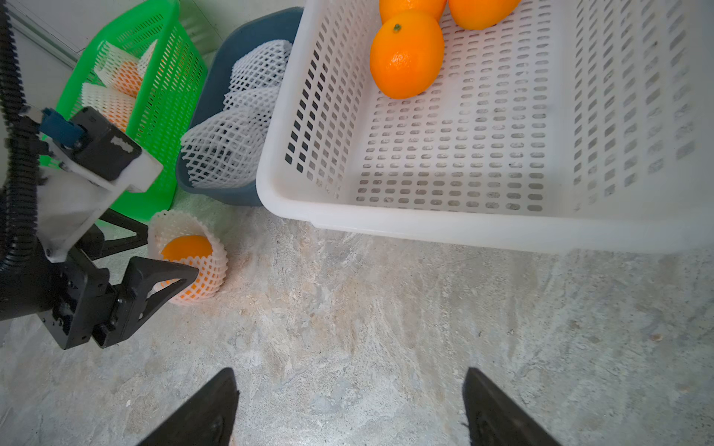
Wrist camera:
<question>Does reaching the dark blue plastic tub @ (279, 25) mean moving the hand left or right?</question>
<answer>left</answer>
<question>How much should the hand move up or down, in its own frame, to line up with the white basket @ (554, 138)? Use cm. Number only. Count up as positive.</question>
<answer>+6.1</answer>
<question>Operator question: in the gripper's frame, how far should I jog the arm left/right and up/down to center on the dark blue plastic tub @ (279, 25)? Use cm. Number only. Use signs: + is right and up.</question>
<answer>[-9.5, +17.6]</answer>
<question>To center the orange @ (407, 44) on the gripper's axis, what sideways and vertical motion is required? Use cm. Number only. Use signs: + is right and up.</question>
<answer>[+5.7, +13.5]</answer>
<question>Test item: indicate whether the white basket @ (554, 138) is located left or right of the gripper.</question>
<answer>right</answer>
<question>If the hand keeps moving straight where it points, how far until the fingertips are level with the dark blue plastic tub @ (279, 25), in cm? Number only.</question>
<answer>36.5</answer>
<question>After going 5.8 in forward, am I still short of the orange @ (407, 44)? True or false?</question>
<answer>True</answer>
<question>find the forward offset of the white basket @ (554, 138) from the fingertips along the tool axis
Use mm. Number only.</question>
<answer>175</answer>
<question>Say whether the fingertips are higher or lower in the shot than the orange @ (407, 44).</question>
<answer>Lower</answer>
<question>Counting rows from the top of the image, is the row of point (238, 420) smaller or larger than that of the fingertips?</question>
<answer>Larger</answer>
